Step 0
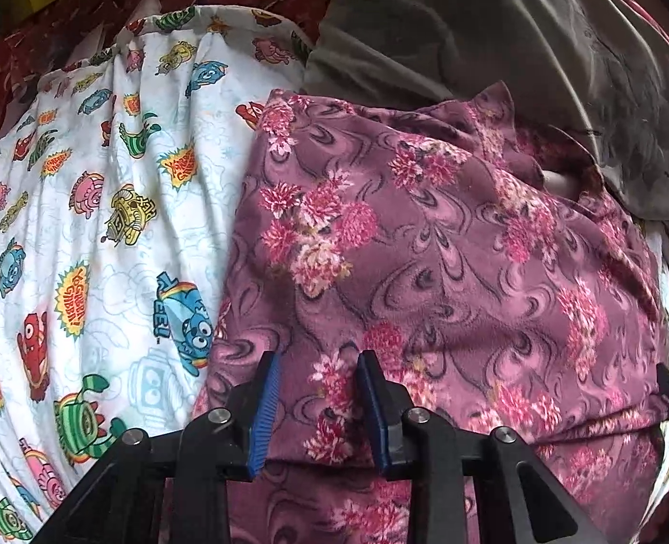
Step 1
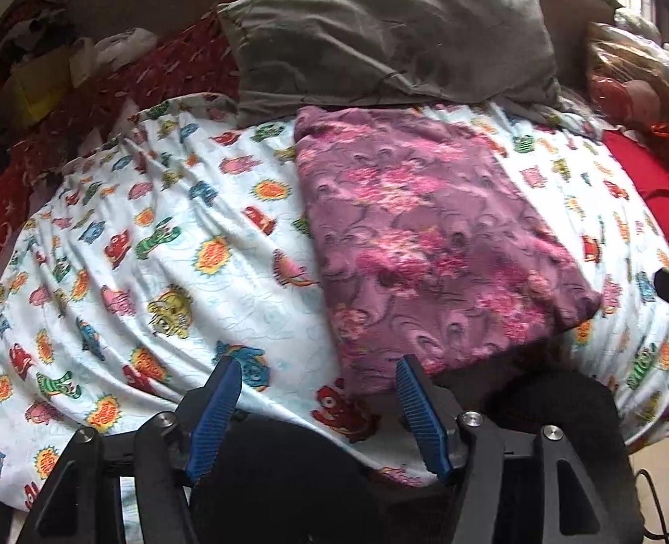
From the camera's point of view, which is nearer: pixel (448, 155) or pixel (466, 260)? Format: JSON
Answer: {"answer": "pixel (466, 260)"}
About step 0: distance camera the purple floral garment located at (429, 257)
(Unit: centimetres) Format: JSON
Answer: {"answer_cm": 13.1}
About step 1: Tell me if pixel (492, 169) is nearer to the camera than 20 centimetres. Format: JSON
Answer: {"answer": false}
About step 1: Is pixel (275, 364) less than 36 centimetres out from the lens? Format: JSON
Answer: {"answer": true}
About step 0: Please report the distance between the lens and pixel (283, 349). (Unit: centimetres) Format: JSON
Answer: {"answer_cm": 12.2}
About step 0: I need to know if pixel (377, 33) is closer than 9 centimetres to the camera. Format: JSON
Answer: {"answer": false}
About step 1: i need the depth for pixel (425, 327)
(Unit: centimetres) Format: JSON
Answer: {"answer_cm": 18.0}
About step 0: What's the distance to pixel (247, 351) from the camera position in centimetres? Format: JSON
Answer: {"answer_cm": 12.4}
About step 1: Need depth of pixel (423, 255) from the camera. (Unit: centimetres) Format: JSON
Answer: {"answer_cm": 20.3}
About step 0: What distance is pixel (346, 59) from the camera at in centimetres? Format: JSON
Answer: {"answer_cm": 20.4}
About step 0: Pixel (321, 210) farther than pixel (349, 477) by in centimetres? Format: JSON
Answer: {"answer_cm": 3.6}
